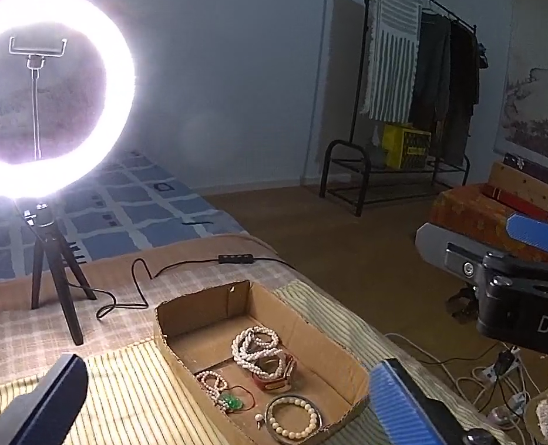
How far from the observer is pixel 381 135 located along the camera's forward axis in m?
2.309

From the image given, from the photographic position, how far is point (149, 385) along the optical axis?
396 millimetres

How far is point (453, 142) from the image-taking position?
243.7cm

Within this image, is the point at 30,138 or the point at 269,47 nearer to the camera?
the point at 30,138

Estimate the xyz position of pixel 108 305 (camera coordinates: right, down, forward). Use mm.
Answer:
(-264, 131, 528)

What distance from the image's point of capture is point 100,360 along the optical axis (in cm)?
41.2

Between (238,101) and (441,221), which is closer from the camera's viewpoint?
(441,221)

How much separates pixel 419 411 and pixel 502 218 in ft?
5.666

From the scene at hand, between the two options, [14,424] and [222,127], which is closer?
[14,424]

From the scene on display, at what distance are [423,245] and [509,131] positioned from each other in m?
3.400

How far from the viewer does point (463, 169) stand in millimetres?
2842

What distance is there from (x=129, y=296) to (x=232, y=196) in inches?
61.22

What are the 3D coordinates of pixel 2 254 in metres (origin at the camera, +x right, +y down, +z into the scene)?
(-0.590, 0.057, 0.630)

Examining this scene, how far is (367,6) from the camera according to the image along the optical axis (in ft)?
5.747

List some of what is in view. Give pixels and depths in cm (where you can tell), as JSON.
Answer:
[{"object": "shallow cardboard box", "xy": [335, 356], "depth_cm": 43.2}, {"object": "cream bead bracelet", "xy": [291, 417]}, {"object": "white bead necklace", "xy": [253, 346]}, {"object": "small tripod", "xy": [41, 226], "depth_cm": 41.7}, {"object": "green pendant", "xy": [234, 404], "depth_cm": 38.6}]

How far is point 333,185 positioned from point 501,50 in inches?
91.02

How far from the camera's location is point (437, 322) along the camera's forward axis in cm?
118.0

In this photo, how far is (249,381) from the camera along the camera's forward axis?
425 millimetres
